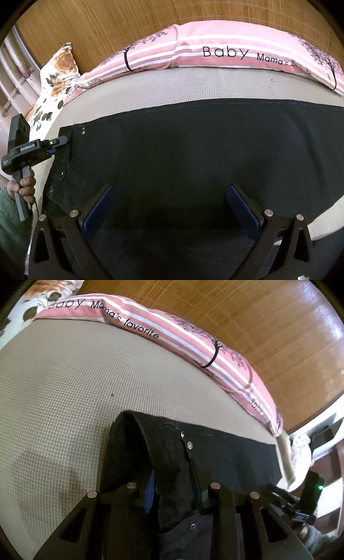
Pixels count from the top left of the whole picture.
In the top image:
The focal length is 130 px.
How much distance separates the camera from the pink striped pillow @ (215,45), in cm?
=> 19.3cm
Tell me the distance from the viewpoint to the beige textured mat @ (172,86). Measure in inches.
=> 9.3in
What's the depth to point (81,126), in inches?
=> 9.9in
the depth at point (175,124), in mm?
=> 185mm
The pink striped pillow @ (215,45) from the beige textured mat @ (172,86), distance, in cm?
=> 12.4cm
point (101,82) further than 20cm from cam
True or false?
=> true
